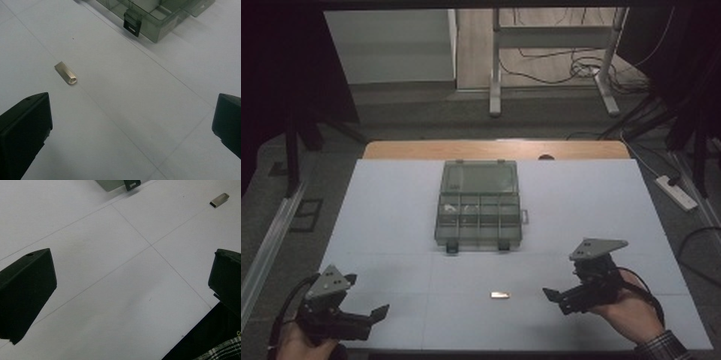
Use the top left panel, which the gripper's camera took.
(1) Depth to the spot at pixel x=76, y=31, please. Report lengths in inches. Answer in JSON.
Solution: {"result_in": 9.5}
(2) Work out whether the spot at pixel x=4, y=64 or the spot at pixel x=76, y=123 is the more distant one. Answer in JSON.
Solution: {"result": "spot at pixel x=4, y=64"}
(3) How much is the distance from the spot at pixel x=221, y=19 to the spot at pixel x=137, y=159 in inches? Answer in JSON.
Solution: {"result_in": 9.0}
(4) Where along the depth axis is the box at x=152, y=17, counting from the camera in inches? Answer in JSON.
Solution: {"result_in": 7.4}
(5) Tell me the distance from the viewpoint to the spot at pixel x=137, y=159. Report lengths in inches. Answer in JSON.
Solution: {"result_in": 6.6}
(6) What is the depth value of the spot at pixel x=162, y=154 in inches? Answer in JSON.
Solution: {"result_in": 6.6}
(7) How far into the scene is the spot at pixel x=154, y=153, counting from the camera in inches? Answer in JSON.
Solution: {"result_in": 6.6}
